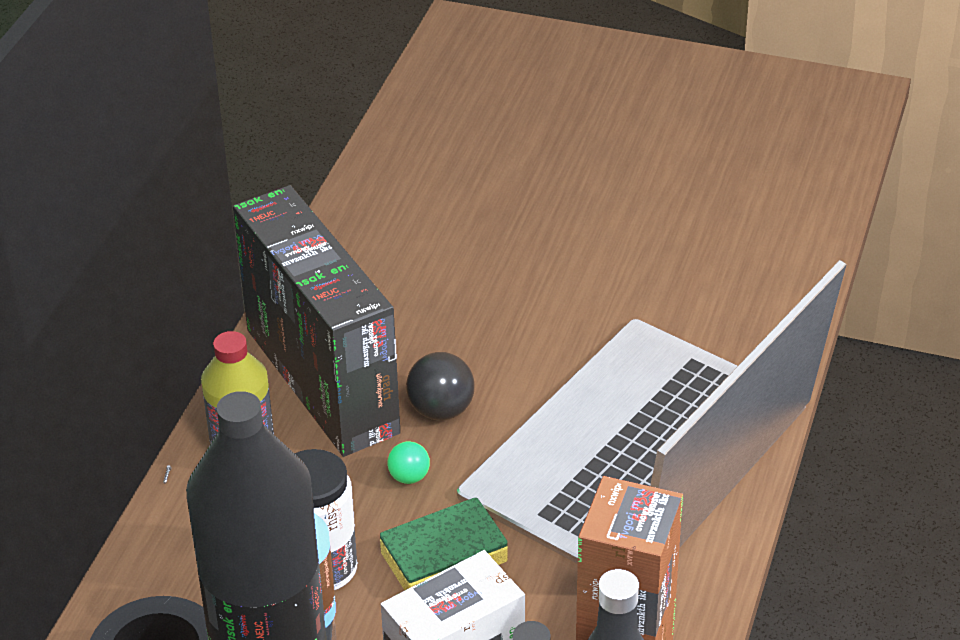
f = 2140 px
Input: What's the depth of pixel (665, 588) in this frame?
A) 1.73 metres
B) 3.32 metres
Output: A) 1.73 metres
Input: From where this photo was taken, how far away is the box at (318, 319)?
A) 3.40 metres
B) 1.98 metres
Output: B) 1.98 metres
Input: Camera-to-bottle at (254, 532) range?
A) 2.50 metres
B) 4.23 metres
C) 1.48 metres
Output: C) 1.48 metres
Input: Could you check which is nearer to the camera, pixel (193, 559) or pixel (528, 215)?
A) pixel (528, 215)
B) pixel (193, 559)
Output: B) pixel (193, 559)
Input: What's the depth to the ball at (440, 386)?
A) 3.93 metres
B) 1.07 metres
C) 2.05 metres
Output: C) 2.05 metres
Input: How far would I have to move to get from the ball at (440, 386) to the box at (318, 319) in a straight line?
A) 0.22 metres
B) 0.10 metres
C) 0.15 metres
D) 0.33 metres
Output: C) 0.15 metres
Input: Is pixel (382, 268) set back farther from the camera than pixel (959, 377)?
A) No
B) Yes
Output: A) No
